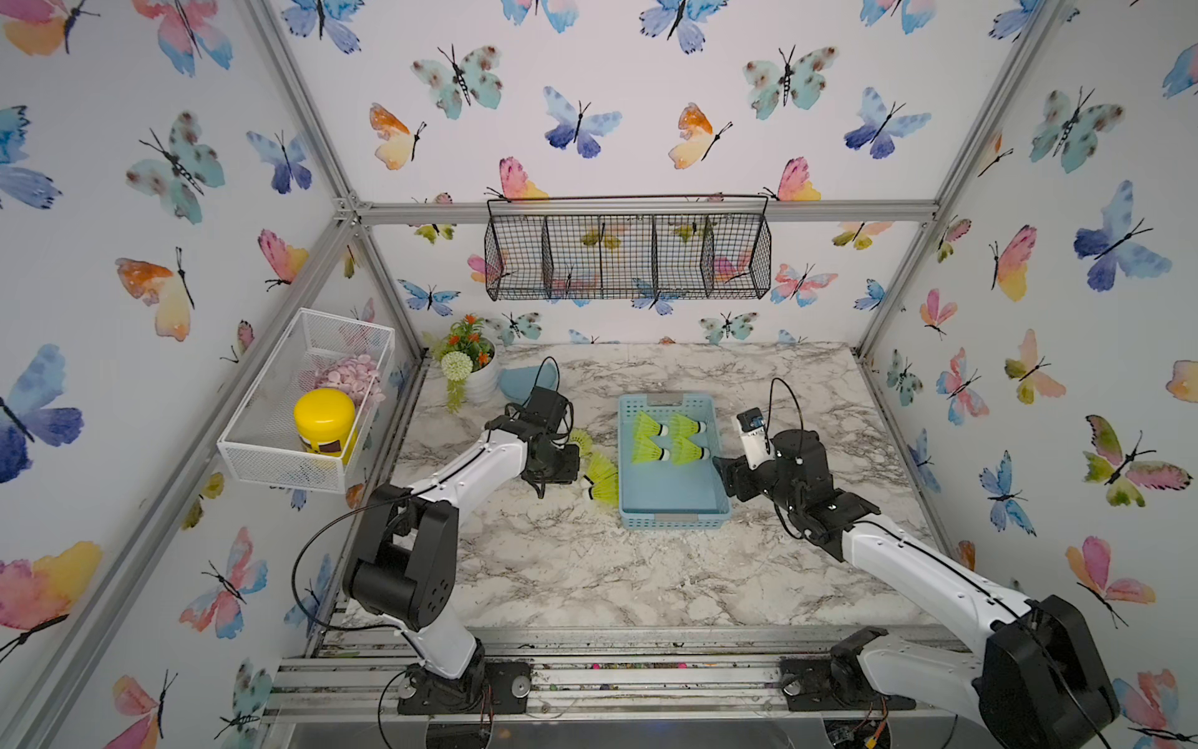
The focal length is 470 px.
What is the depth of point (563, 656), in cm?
79.7
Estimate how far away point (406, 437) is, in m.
1.078
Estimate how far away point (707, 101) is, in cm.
82.4
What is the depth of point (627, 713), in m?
0.737
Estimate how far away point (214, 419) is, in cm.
60.4
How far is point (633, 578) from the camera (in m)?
0.869
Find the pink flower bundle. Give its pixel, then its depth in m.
(358, 375), 0.704 m
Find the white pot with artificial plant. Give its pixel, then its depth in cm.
(467, 356), 102.5 cm
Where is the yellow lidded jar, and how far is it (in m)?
(325, 417), 0.642 m
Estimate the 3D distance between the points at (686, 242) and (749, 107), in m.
0.262
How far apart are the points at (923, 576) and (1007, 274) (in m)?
0.614
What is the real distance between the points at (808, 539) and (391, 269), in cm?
101.9
